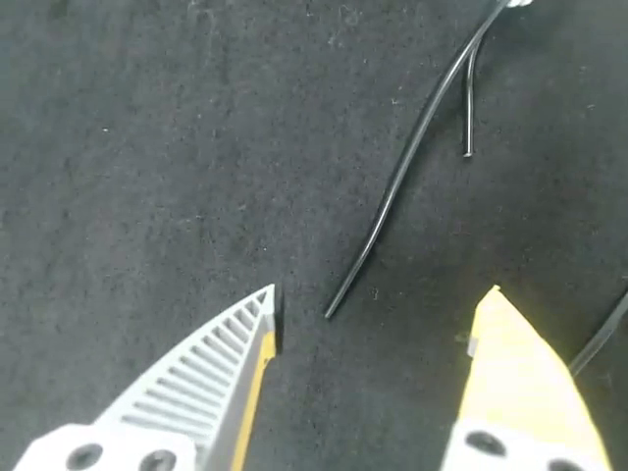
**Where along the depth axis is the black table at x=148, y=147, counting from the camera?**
6.7 inches

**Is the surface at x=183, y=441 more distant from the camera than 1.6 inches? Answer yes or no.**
yes

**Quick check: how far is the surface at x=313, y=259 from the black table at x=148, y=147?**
3.0 inches

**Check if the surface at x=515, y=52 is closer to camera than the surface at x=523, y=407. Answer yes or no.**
no

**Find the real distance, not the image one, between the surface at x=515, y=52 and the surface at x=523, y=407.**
5.9 inches

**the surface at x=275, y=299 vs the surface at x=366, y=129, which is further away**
the surface at x=366, y=129

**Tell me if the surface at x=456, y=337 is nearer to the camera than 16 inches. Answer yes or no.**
yes

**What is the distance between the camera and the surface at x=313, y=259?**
6.8 inches

